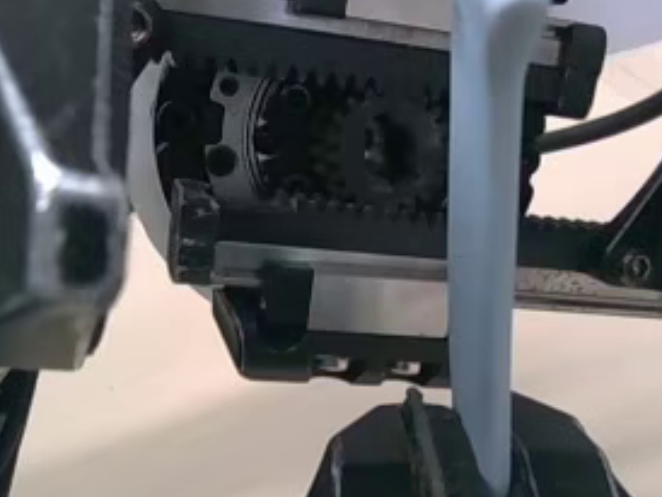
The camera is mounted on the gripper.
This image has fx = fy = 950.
Input: Point (155, 75) or point (136, 408), which one's closer?
Output: point (155, 75)
Input: Find the distance between point (310, 1) and the camera. Use m. No need to be exact.
Output: about 0.12 meters
Input: In terms of distance from the camera, by what margin does point (95, 447) exceed point (573, 240) (m)? No need to be exact.
Output: about 0.27 meters
Input: What distance separates point (341, 37) from the camera (m)? No need to be exact.
Output: about 0.12 meters
Input: For this image, determine the depth of point (264, 338). Use m. No need to be exact.
Output: about 0.12 meters
Input: Estimate the real-world distance between point (310, 1) and point (95, 447). Use m. No need to be exact.
Output: about 0.32 meters
